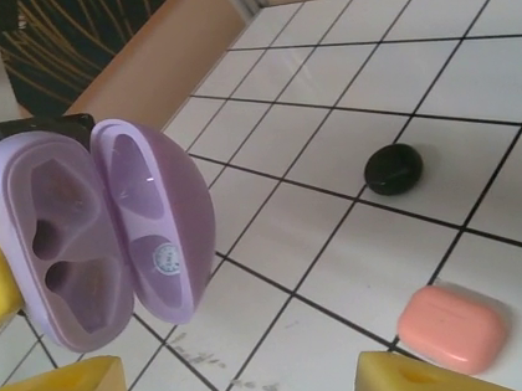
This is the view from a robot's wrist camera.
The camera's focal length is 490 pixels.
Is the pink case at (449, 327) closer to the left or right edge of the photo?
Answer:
right
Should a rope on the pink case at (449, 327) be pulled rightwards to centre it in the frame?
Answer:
no
